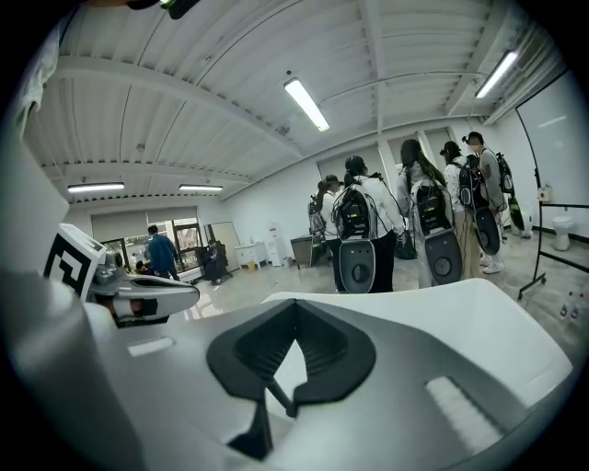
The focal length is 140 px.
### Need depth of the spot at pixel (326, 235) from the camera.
156 centimetres

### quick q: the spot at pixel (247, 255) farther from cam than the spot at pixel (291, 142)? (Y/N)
Y

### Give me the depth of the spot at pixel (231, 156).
263 centimetres

